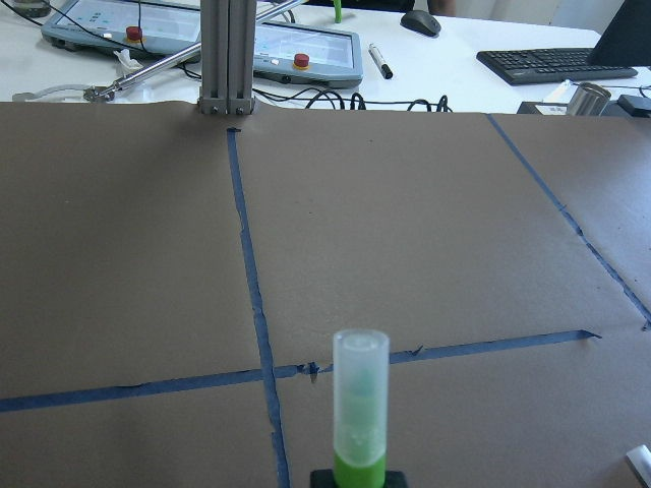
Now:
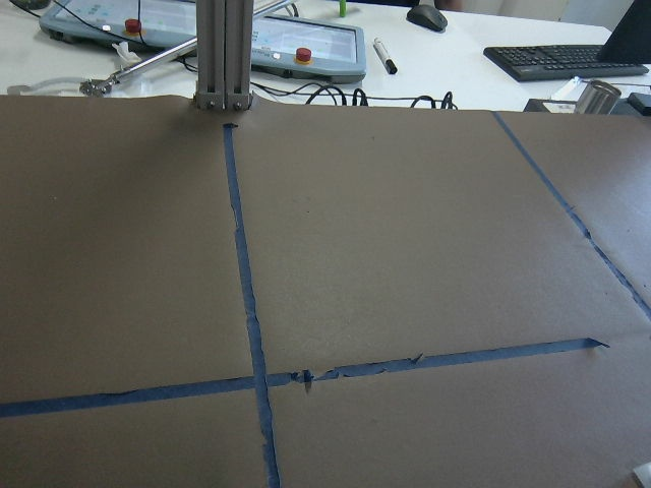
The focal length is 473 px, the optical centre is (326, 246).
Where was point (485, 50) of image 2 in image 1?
[478, 54]
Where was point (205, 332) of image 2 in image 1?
[214, 328]
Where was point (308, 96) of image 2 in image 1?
[307, 100]
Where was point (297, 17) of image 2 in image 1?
[294, 23]
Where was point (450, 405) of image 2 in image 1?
[449, 394]
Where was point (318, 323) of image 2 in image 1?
[322, 318]
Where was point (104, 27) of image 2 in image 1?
[105, 35]
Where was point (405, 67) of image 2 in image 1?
[400, 72]
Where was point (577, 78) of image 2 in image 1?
[568, 81]
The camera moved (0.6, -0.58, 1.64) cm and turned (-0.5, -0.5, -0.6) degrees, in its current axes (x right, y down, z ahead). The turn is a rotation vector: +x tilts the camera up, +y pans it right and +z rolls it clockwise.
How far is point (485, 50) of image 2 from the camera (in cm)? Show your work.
Same point in image 1: (478, 54)
Lens distortion: small
Corrected for the turn = (478, 54) rotated by (0.5, 0.5, 0.6) degrees = (485, 50)
Disparity in x = 485 - 485 = 0 px, too small to triangulate
Depth by eye ≈ 113.5 cm
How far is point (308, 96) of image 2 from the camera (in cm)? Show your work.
Same point in image 1: (307, 100)
Lens distortion: small
Corrected for the turn = (307, 100) rotated by (0.5, 0.5, 0.6) degrees = (313, 95)
Disparity in x = 313 - 308 = 5 px, too small to triangulate
Depth by eye ≈ 84.9 cm
